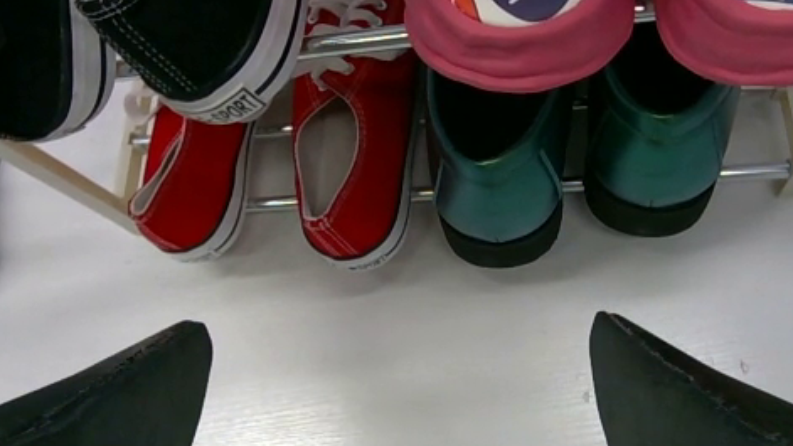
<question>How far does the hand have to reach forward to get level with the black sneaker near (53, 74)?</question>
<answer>roughly 14.6 cm</answer>
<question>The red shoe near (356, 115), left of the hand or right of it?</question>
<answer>left</answer>
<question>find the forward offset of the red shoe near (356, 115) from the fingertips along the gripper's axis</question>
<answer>roughly 21.6 cm</answer>
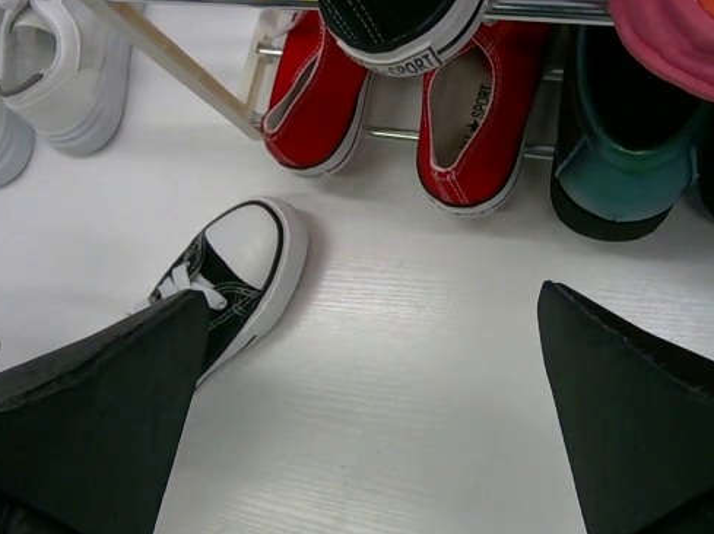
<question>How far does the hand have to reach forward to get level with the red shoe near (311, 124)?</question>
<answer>roughly 20.3 cm</answer>
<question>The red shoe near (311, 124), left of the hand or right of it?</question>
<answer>left</answer>
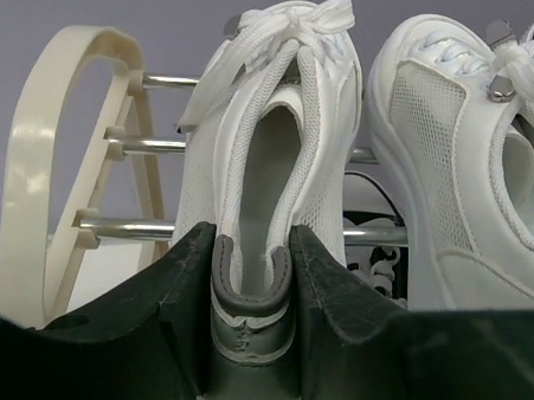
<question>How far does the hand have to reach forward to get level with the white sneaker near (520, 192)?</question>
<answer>roughly 2.7 cm</answer>
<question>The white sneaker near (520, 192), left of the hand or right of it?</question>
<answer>right</answer>
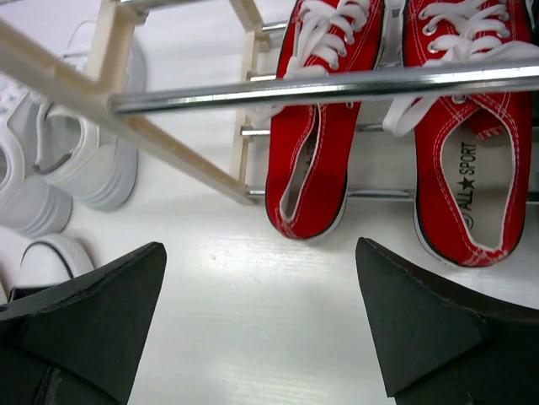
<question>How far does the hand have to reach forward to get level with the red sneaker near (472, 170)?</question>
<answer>roughly 8.1 cm</answer>
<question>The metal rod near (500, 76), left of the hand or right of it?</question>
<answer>right</answer>
